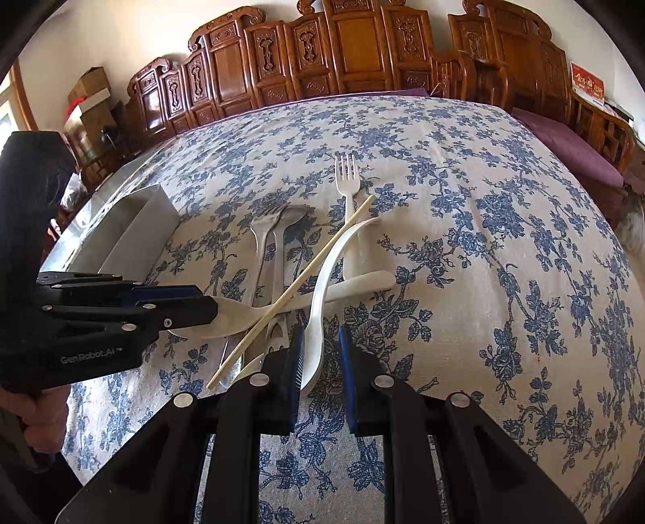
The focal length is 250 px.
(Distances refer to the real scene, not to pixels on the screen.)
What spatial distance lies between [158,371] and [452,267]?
0.23m

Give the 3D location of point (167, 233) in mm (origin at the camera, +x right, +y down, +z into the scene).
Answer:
(-180, -45, 250)

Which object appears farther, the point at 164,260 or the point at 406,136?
the point at 406,136

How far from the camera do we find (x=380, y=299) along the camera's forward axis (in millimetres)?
157

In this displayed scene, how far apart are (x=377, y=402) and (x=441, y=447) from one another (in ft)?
0.09

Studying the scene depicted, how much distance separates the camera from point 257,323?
0.15m

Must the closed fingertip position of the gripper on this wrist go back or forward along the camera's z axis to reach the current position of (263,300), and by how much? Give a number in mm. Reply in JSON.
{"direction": "forward", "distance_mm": 45}

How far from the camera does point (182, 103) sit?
1131 mm

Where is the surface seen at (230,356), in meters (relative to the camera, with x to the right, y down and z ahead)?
(-0.057, 0.053, 0.142)

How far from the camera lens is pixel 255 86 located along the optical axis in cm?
101.4

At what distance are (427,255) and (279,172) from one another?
209mm

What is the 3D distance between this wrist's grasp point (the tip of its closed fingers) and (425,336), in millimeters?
61

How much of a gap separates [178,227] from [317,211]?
176 mm

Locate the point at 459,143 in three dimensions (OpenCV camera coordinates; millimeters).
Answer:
(194, -180, 275)

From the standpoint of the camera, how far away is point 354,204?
0.22 m

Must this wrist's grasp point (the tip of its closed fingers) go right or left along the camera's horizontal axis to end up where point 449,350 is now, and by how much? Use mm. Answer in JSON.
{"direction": "right", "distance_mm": 74}

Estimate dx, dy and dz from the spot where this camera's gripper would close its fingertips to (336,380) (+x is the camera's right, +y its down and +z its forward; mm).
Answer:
(7, 25, 1)

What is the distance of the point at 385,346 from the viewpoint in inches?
5.42

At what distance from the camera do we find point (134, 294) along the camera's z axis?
0.13 m

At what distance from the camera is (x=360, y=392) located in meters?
0.07

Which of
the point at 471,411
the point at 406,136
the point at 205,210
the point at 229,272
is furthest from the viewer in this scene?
the point at 406,136

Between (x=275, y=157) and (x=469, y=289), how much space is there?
11.53 inches

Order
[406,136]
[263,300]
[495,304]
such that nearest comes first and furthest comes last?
[495,304] < [263,300] < [406,136]

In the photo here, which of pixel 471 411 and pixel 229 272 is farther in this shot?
pixel 229 272

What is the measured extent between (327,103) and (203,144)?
30.5 cm

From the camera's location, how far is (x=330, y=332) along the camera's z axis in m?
0.15

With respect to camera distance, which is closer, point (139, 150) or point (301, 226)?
point (301, 226)
